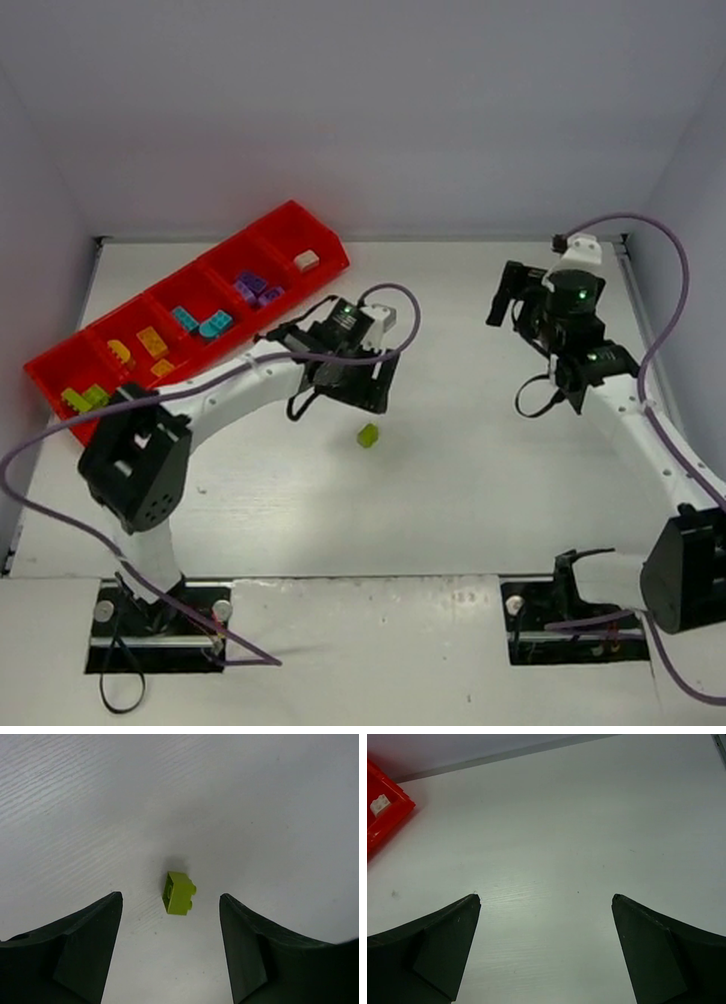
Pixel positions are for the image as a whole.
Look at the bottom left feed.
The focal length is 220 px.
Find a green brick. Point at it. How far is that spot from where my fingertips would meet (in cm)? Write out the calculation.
Where the fingertips would meet: pixel (169, 897), depth ≈ 14.9 cm
Green brick: pixel (179, 893), depth ≈ 20.0 cm
Ahead = object depth - fingertip depth = 20.0 - 14.9 = 5.1 cm
Right of the fingertips ≈ 0.8 cm
Down from the fingertips ≈ 0.2 cm
Distance = √(ahead² + right² + down²) = √(5.1² + 0.8² + 0.2²) = 5.2 cm
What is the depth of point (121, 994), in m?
0.262
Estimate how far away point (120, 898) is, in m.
0.151
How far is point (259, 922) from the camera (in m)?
0.093
